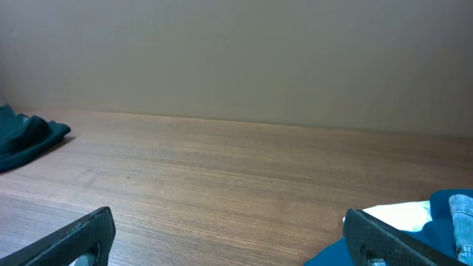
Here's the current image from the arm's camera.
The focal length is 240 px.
### Nudging the navy cloth located at 436,235 so it sits further from the image's vertical centre line means moving it which way, left or right?
Right

### Suppose the left side of the image were blacked out. Would the part of the navy cloth located at 436,235 be hidden?
No

